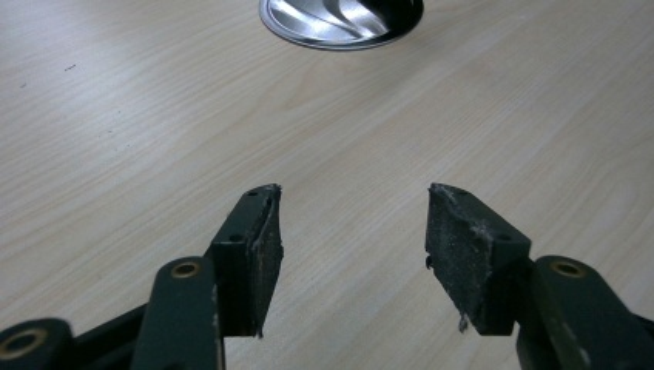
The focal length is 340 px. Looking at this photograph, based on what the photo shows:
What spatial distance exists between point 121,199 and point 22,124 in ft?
0.340

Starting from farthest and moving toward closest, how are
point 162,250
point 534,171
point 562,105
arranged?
1. point 562,105
2. point 534,171
3. point 162,250

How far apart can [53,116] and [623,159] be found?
36.1cm

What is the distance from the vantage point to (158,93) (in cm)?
22.9

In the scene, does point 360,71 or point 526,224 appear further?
point 360,71

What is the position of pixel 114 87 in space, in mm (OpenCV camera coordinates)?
(-149, -69, 233)

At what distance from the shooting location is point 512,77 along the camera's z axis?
0.800ft

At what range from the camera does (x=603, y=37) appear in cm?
27.8

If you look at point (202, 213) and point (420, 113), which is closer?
point (202, 213)

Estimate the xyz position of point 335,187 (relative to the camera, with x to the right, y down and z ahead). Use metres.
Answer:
(0.005, 0.001, 0.185)

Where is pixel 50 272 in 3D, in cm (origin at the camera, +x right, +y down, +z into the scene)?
(-13.0, 4.1, 15.5)

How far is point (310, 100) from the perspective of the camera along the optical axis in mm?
225

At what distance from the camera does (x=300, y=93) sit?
23.0 centimetres

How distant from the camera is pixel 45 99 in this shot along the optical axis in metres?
0.227

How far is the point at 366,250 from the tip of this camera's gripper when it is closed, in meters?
0.057

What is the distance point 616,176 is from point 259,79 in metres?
0.231

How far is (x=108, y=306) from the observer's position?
14.6 cm

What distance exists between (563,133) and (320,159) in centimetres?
15.6

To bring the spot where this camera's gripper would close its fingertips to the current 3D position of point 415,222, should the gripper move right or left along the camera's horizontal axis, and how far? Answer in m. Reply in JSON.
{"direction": "right", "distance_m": 0.036}

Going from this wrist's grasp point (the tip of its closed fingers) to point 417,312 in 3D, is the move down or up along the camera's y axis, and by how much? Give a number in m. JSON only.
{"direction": "down", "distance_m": 0.049}

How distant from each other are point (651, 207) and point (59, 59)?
40.1cm

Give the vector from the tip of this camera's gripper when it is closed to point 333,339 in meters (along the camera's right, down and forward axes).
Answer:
(-0.007, 0.059, 0.029)

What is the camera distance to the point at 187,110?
0.220 m

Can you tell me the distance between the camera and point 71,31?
27.3cm

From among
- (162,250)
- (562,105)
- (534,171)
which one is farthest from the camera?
(562,105)

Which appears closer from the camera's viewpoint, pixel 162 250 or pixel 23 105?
pixel 162 250

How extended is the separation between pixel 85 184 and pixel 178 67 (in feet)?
0.358
